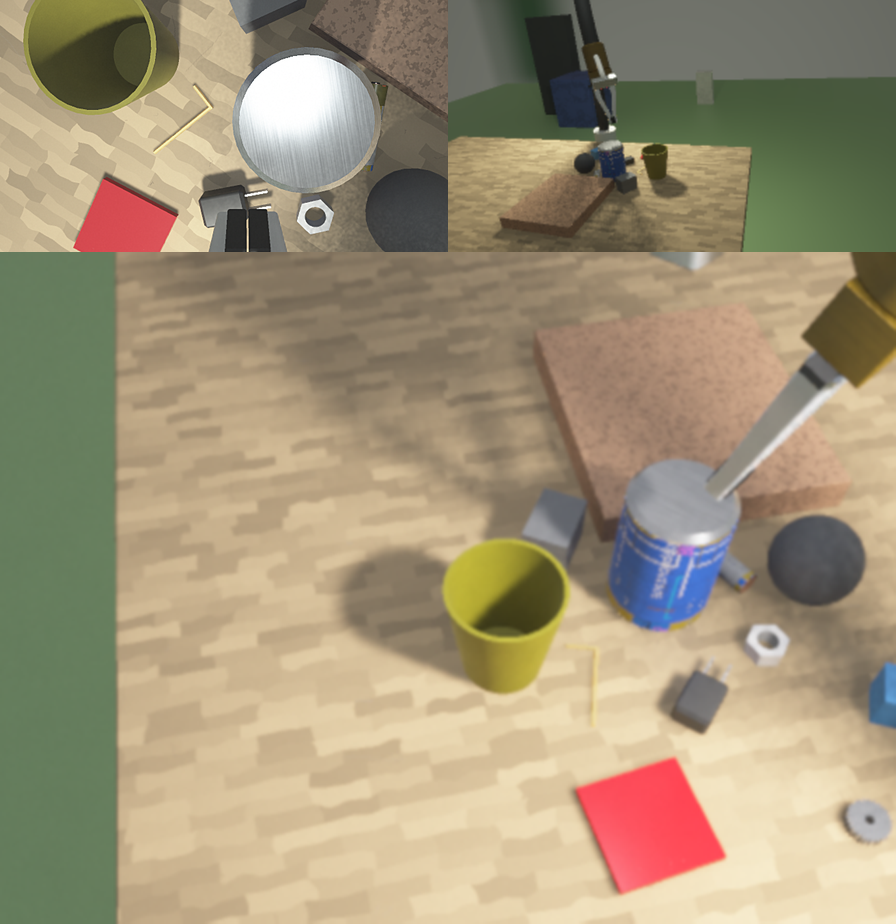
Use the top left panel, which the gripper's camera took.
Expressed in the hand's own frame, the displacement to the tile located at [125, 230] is 10 cm left, 12 cm down and 14 cm forward.
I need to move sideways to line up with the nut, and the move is 6 cm right.
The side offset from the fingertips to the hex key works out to 5 cm left.
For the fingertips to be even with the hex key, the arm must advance 16 cm.
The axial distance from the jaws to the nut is 13 cm.
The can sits 7 cm from the gripper's fingertips.
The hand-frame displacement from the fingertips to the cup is 11 cm left, 3 cm up and 17 cm forward.
